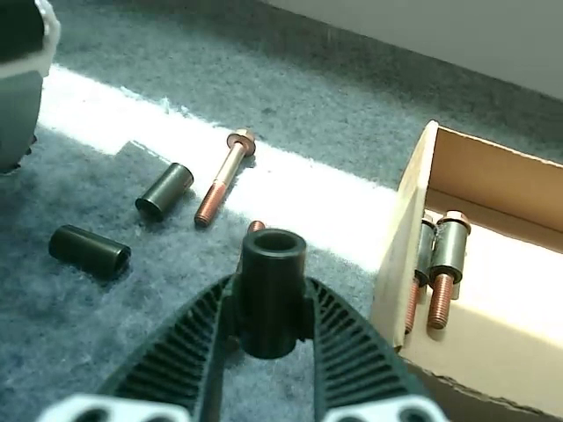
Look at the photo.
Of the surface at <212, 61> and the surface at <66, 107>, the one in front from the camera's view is the surface at <66, 107>.
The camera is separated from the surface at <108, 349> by 0.177 m.
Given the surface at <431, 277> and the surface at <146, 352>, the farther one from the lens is the surface at <431, 277>.
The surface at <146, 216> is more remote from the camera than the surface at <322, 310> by 0.116 m.
